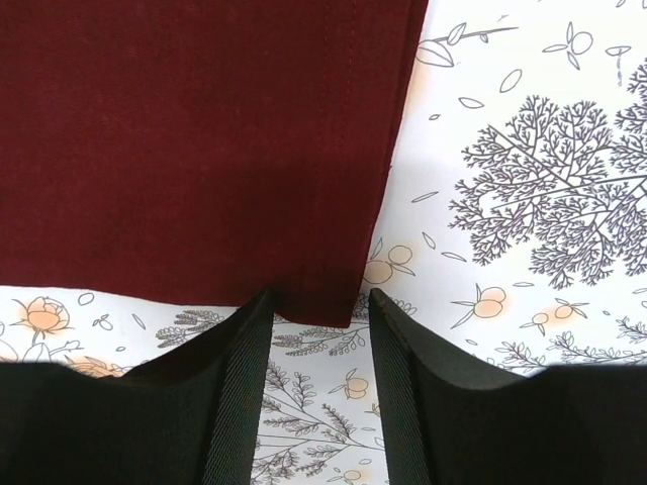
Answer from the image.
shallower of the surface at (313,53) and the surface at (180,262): surface at (313,53)
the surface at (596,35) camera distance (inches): 4.3
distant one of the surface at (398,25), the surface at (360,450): surface at (360,450)
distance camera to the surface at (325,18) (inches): 4.2
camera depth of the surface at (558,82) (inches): 4.5
